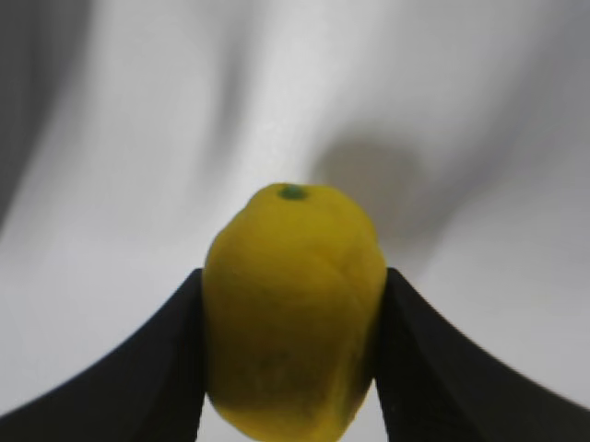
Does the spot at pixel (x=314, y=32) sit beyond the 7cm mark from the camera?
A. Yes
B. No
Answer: A. Yes
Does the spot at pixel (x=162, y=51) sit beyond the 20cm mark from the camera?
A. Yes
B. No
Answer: B. No
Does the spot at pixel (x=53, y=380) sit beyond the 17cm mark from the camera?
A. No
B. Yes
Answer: B. Yes
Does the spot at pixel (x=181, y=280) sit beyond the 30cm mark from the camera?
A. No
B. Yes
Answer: A. No
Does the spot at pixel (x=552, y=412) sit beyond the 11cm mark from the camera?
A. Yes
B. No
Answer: B. No
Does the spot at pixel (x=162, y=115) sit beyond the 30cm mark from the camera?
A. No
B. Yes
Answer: A. No
